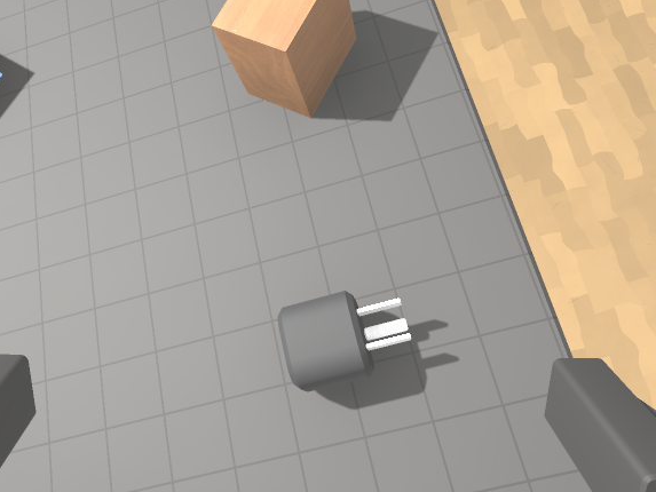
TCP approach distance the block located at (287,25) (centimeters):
15
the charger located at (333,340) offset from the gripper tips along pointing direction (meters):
0.09
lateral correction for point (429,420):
right
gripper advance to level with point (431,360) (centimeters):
11
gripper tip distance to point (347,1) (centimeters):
19
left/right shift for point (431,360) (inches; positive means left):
-2
